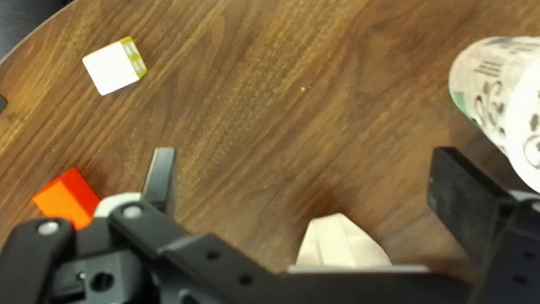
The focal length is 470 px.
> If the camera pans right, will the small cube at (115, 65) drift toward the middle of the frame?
no
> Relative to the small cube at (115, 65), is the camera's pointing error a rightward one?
yes
